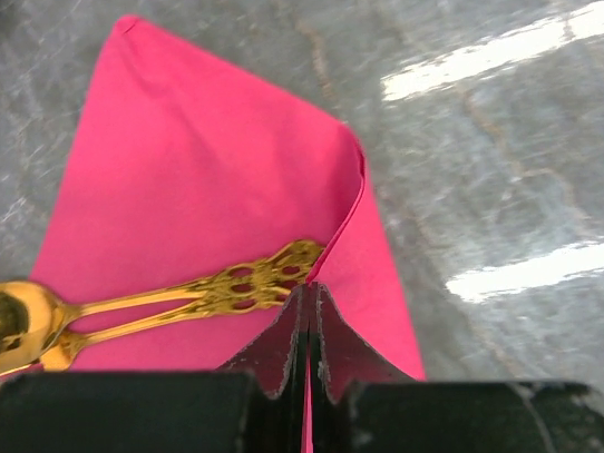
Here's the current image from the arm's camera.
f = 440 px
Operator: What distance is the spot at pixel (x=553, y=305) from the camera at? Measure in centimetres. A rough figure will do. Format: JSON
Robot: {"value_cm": 18}
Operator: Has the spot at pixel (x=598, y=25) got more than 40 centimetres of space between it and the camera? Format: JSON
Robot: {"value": false}
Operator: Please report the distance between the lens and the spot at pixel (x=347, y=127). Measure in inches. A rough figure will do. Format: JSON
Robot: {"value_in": 7}
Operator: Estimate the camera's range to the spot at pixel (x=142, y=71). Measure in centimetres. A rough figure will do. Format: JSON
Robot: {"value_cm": 19}
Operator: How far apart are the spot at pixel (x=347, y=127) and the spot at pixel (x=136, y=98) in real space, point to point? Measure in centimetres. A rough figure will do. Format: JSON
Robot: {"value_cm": 10}
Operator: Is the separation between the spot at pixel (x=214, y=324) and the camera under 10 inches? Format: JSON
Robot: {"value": true}
